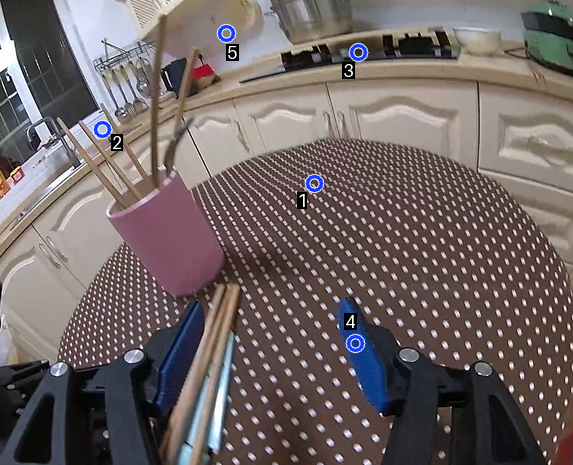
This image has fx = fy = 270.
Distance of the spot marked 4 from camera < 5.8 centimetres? No.
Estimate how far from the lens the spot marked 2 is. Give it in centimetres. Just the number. 131.6
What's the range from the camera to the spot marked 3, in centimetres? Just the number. 66.8
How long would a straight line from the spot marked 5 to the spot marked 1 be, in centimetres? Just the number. 154.4
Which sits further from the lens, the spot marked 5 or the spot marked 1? spot marked 5
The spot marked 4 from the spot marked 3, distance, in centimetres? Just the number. 84.2
